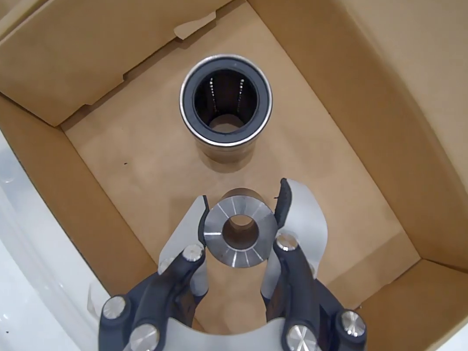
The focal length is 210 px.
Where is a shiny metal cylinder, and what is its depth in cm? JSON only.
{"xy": [216, 95], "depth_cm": 13.5}
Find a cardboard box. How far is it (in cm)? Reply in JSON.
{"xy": [380, 119], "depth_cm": 12.9}
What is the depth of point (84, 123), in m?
0.18
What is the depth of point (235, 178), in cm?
17.9
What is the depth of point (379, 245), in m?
0.18
